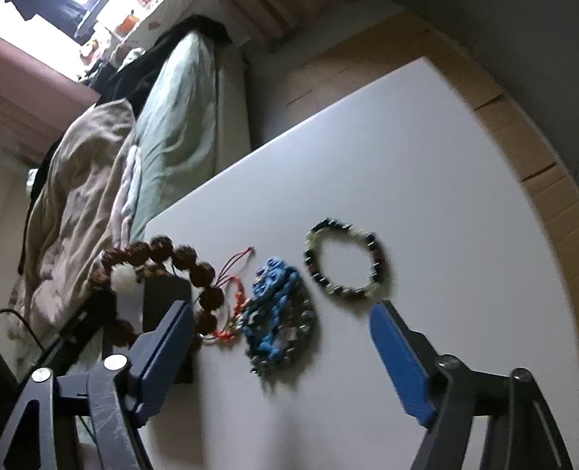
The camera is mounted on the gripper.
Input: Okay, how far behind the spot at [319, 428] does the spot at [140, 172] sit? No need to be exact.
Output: 358 mm
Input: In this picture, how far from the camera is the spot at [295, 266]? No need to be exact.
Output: 225 mm
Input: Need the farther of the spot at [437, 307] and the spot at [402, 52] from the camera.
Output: the spot at [402, 52]
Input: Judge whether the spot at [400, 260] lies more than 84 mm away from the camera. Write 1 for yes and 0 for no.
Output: 1
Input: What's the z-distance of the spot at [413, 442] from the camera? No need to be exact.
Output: 126 mm
